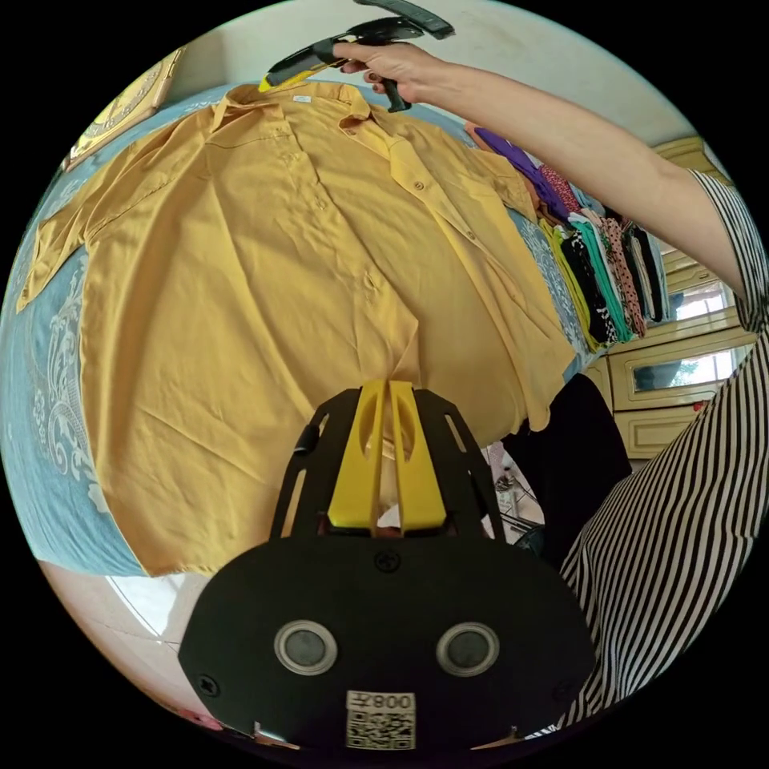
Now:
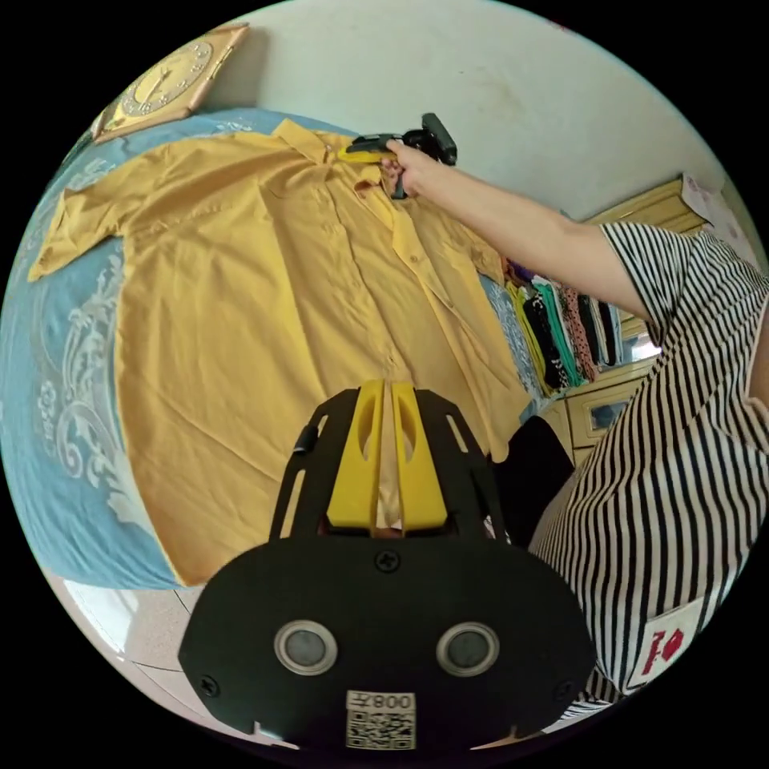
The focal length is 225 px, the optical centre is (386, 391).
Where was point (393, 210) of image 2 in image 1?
[388, 138]
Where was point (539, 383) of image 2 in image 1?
[583, 335]
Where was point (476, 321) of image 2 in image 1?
[506, 257]
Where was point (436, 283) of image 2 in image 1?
[452, 212]
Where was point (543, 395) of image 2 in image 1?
[588, 349]
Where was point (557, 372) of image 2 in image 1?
[603, 323]
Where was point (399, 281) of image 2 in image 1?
[400, 209]
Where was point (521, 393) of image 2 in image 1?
[565, 345]
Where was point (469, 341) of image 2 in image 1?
[499, 279]
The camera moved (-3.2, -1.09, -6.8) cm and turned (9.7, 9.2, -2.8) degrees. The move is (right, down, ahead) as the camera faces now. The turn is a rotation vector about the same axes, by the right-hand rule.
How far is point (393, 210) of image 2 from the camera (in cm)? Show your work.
Same point in image 1: (388, 138)
Lens distortion: too large to triangulate
Estimated depth ≈ 35.5 cm
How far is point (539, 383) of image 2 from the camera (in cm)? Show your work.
Same point in image 1: (583, 335)
Lens distortion: too large to triangulate
Estimated depth ≈ 57.0 cm
